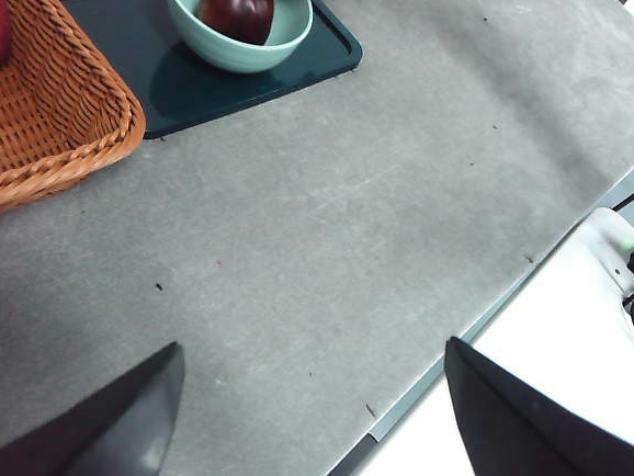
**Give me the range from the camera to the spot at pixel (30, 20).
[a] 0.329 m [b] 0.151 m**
[a]

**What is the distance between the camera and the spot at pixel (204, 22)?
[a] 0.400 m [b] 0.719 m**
[a]

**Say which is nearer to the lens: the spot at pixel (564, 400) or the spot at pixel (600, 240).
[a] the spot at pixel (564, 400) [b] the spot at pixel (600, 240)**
[a]

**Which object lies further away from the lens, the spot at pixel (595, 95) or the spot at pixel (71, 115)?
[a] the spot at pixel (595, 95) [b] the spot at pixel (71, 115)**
[a]

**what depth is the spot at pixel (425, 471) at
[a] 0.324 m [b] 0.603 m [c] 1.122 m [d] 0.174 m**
[a]

